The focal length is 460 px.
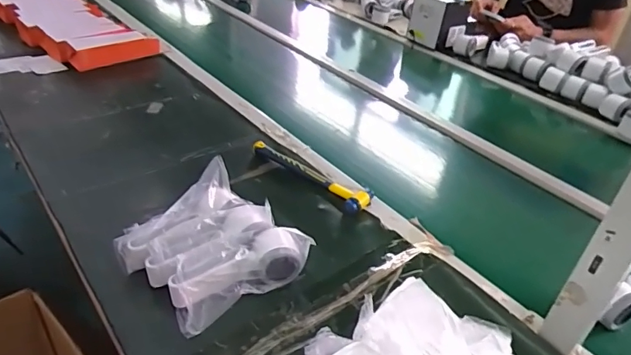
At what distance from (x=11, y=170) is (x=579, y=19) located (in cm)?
213.5

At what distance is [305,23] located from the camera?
198.8 centimetres

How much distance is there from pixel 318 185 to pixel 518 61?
84.9cm

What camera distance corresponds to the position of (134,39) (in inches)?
44.10

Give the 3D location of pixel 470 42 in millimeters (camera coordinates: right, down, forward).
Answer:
(465, -405, 1389)

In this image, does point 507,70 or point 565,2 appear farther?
point 565,2

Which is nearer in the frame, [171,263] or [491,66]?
[171,263]

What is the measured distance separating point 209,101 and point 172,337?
0.602 m

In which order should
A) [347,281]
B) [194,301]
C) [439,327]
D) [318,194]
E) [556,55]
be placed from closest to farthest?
[439,327] < [194,301] < [347,281] < [318,194] < [556,55]

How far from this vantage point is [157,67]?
3.693 ft

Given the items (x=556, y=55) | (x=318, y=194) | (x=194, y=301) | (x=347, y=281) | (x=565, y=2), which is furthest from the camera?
(x=565, y=2)

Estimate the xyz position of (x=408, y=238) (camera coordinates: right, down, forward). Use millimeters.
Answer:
(142, 93, 702)

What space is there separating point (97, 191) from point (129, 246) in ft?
0.622

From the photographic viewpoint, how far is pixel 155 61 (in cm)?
113.9

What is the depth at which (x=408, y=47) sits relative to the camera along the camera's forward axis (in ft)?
4.865

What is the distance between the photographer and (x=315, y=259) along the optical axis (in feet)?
2.132

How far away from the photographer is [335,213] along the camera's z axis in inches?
29.22

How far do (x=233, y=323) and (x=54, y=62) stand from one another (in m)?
0.851

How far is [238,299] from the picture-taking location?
0.564 metres

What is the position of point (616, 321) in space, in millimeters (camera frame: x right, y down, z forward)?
(379, 181, 583)

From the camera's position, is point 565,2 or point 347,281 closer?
point 347,281

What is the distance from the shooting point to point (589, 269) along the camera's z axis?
484 mm

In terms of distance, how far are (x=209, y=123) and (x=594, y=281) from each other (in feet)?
2.353
